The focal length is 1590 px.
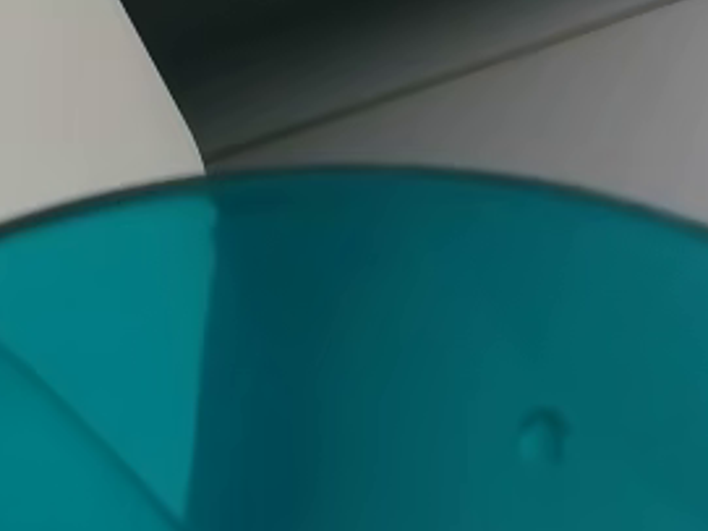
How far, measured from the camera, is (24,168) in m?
0.52

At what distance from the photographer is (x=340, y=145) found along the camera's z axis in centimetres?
76.6

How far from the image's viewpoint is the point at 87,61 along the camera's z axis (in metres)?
0.59

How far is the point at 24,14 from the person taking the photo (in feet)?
1.82

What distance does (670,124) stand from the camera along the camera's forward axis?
70.1 centimetres

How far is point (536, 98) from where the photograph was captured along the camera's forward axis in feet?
2.41

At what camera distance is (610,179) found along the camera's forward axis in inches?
27.42
